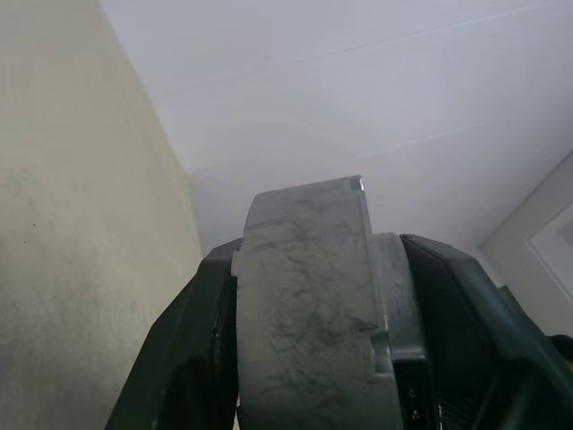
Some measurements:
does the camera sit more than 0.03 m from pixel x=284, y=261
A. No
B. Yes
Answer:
B
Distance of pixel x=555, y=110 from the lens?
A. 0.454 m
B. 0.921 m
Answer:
B
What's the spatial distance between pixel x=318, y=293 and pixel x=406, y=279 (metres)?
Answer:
0.022 m
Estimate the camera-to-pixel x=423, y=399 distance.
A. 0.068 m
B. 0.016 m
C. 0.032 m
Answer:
A
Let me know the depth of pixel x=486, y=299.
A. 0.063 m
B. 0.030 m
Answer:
A
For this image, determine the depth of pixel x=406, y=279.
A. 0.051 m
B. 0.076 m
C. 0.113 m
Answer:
B
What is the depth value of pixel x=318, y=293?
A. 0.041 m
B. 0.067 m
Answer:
B
